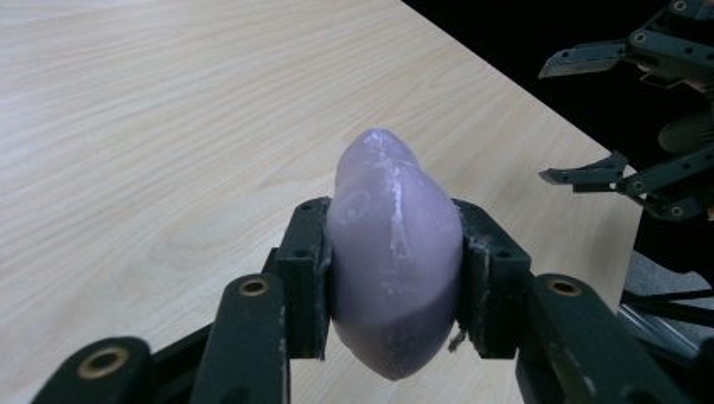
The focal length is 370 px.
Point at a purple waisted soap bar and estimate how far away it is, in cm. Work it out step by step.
Location: (393, 214)
Opposite edges: (334, 255), (460, 255)
Size in the image = 460 - 334 = 126 px
Physical size ~ 2.8 cm
Depth = focal length * physical size / size in the image = 370 * 2.8 / 126 = 8.2 cm
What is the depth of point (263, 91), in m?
0.31
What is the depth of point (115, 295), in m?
0.19
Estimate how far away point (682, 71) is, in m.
0.20
